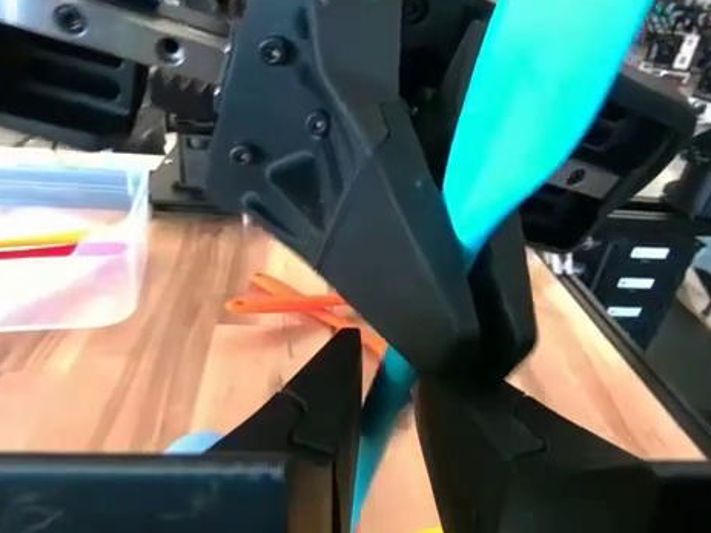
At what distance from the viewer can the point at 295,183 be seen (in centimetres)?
11.6

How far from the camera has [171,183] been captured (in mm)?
560

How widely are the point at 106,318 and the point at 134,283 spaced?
0.033 m

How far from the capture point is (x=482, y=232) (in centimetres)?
8.7

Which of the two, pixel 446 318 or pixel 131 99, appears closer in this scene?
pixel 446 318

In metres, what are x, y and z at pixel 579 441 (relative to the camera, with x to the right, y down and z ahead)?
(0.028, 0.022, 0.062)

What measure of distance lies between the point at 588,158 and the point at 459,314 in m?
0.103

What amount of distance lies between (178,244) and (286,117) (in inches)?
15.82

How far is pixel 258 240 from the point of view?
1.662 ft

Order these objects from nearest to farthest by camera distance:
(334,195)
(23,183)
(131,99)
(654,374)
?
1. (334,195)
2. (131,99)
3. (654,374)
4. (23,183)

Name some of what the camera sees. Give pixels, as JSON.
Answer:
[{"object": "blue handle", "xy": [381, 417]}]

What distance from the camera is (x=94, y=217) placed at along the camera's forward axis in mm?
514

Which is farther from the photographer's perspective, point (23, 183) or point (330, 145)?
point (23, 183)

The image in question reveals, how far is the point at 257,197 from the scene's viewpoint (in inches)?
4.81

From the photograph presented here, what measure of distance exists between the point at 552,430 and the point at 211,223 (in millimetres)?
502

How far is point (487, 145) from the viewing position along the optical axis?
0.271 feet

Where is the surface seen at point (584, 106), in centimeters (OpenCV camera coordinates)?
(3.4, -2.4, 7.6)

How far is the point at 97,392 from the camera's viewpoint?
306 mm
